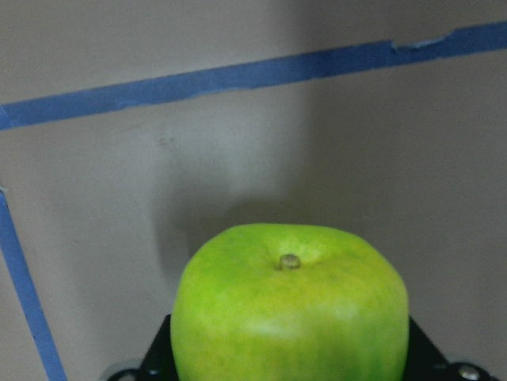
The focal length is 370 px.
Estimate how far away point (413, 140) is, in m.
0.151
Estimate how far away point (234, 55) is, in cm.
14.4
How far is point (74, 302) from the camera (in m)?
0.176
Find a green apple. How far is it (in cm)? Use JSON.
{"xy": [280, 302], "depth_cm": 11.3}
